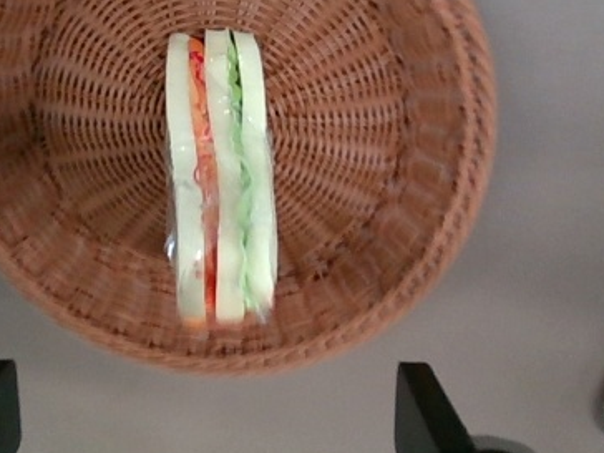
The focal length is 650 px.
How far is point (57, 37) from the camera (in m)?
0.365
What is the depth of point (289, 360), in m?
0.378
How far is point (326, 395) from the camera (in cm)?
45.8
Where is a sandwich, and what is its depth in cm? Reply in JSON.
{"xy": [224, 243], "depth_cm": 29.5}
